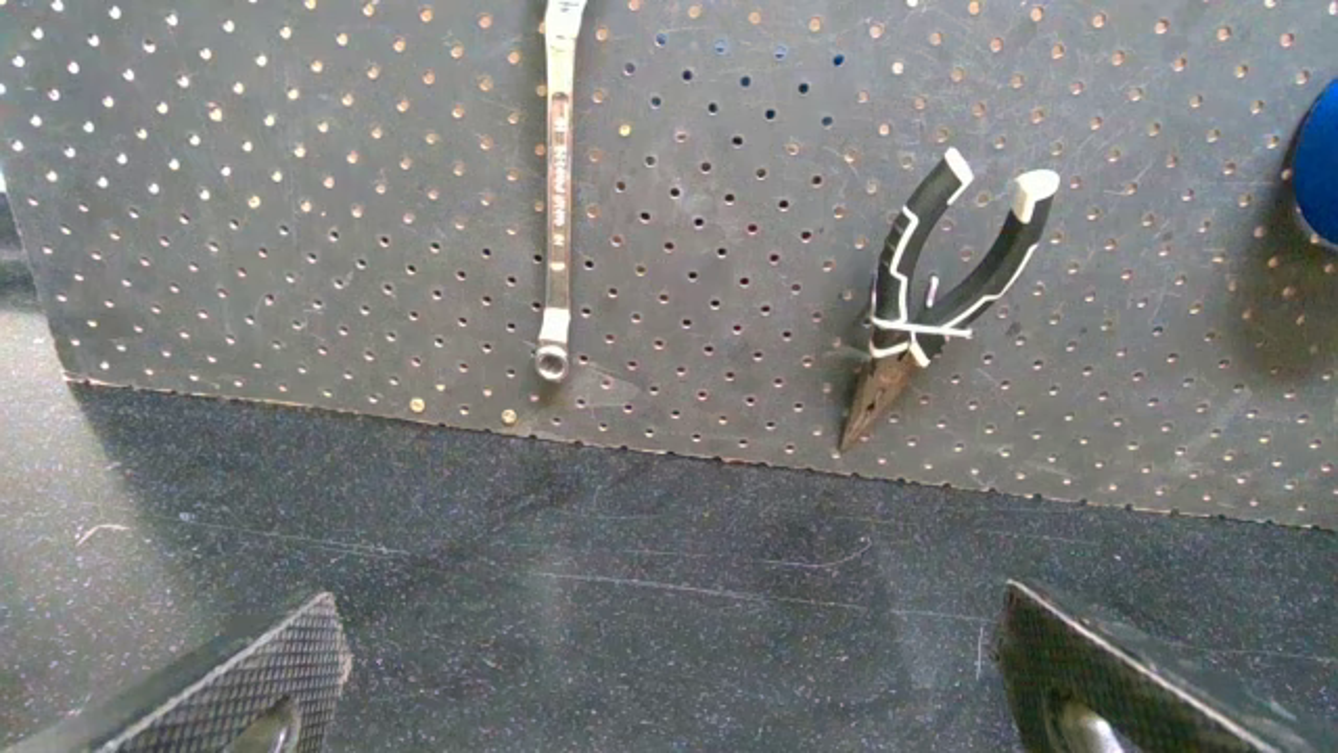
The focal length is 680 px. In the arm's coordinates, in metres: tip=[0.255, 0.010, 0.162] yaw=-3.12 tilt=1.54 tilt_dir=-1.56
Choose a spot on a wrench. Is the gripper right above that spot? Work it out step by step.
Wrench: pixel (557, 189)
Spot straight below the gripper: below the image
Offset right in the image ~ -0.060 m
Offset up in the image ~ 0.243 m
Image right, in the arm's axes = (cos(yaw), sin(yaw)) = (cos(-3.12), sin(-3.12)) = (-1.000, -0.022)
Image up, in the arm's axes = (-sin(yaw), cos(yaw)) = (0.022, -1.000)
Move = offset right * image right + offset up * image up = -0.060 * (-1.000, -0.022) + 0.243 * (0.022, -1.000) = (0.065, -0.242) m
Goal = tip + move = (0.255, 0.010) + (0.065, -0.242) = (0.320, -0.232) m
Distance to move = sqrt(0.065**2 + (-0.242)**2) = 0.251 m
Lined up (within 0.02 m)? 0.251 >= 0.02, so no
